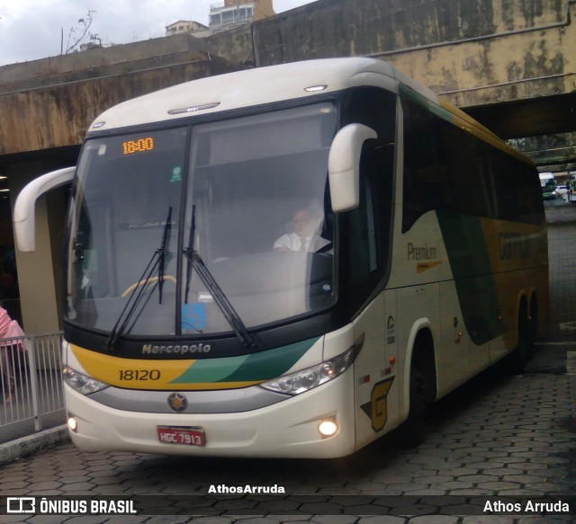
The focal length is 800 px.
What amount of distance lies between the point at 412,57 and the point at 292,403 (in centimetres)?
934

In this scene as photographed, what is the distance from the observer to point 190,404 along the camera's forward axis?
5.71 m

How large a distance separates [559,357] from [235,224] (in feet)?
27.9

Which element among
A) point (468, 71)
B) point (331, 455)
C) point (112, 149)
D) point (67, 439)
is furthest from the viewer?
point (468, 71)

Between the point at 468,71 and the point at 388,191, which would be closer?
the point at 388,191

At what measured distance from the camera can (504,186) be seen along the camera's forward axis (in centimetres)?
1124

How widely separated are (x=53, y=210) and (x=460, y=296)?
7.81 metres

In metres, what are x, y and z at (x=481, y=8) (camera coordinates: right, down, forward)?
(3.13, -4.10, 12.99)

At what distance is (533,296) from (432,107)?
5664 millimetres

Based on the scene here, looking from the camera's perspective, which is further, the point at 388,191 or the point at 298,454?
the point at 388,191

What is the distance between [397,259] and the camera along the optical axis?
264 inches

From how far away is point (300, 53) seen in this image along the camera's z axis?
14562mm

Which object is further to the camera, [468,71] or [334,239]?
[468,71]

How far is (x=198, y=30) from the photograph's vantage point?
164ft

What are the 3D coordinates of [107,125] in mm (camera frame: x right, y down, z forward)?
(-1519, -1152, 6770)

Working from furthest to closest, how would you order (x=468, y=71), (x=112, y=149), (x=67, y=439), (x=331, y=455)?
(x=468, y=71)
(x=67, y=439)
(x=112, y=149)
(x=331, y=455)

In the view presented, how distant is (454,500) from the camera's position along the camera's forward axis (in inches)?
220

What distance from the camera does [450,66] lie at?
1320 cm

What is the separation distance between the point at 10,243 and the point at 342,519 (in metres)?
13.1

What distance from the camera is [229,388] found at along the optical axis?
5.62 m

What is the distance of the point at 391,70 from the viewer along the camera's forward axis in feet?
23.0

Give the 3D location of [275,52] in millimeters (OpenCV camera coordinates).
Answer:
(-225, -3882, 14883)

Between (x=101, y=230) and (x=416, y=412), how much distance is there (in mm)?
3138
